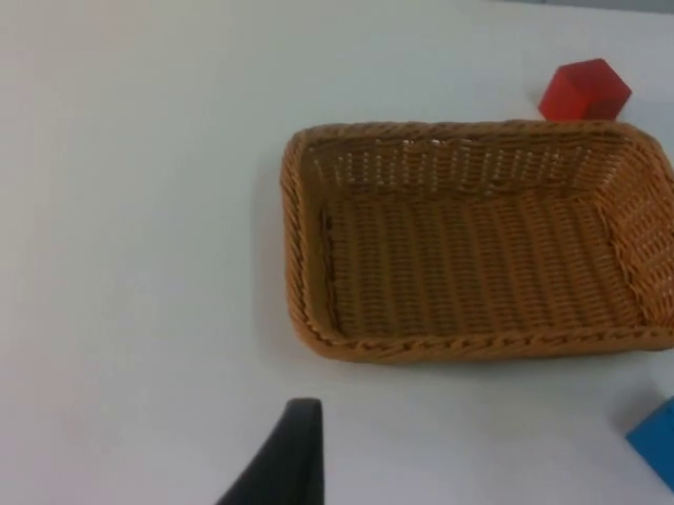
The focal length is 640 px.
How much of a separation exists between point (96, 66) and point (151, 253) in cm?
21.4

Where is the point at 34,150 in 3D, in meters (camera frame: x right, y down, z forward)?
(-0.244, -0.090, 0.518)

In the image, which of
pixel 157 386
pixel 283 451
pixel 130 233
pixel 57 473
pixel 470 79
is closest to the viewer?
pixel 283 451

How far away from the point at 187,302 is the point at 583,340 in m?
0.26

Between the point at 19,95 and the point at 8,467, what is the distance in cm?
32.3

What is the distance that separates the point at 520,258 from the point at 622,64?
30.0cm

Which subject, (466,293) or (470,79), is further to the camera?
(470,79)

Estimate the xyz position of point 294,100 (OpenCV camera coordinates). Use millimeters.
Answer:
(-42, -149, 585)

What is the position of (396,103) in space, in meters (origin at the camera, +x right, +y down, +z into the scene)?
(0.051, -0.148, 0.596)

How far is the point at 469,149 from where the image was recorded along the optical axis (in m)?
0.50

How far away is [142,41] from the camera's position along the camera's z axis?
0.61 meters

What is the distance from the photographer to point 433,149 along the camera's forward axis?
0.50m

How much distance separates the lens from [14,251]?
1.521ft

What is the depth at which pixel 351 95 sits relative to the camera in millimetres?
596

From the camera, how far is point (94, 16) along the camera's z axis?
2.037 ft

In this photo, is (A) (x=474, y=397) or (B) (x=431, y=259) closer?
(A) (x=474, y=397)

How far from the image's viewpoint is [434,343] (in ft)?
1.28

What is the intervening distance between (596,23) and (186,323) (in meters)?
0.55

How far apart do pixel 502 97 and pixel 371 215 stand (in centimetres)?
20.9

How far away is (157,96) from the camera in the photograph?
569mm

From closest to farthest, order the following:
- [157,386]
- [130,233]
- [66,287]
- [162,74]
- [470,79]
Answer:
[157,386], [66,287], [130,233], [162,74], [470,79]

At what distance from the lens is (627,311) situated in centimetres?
47.8

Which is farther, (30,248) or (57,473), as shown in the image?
(30,248)
